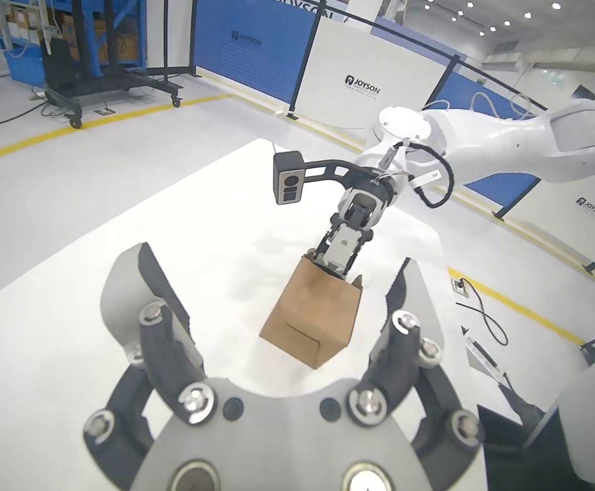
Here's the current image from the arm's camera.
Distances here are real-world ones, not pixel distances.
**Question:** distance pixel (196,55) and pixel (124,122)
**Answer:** about 203cm

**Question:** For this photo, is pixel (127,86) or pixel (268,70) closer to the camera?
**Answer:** pixel (127,86)

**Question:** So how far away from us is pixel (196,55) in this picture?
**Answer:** about 291cm

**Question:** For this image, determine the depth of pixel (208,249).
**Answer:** about 34cm

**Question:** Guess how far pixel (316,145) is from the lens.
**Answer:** about 258cm

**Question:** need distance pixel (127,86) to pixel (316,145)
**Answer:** about 189cm

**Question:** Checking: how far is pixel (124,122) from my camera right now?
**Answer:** about 166cm

